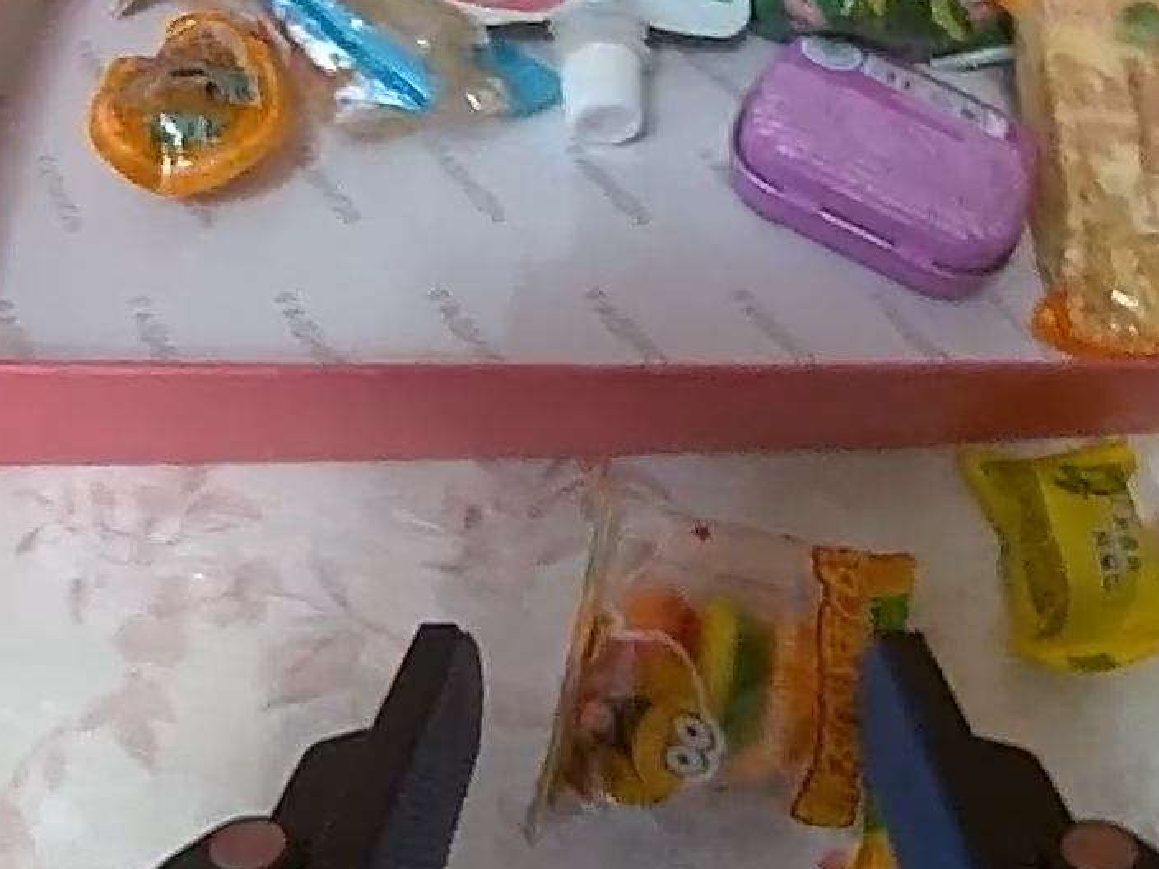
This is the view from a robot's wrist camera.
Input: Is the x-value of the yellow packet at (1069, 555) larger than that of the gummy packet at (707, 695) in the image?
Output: Yes.
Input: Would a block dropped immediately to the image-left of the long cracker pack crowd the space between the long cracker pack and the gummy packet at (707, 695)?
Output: Yes.
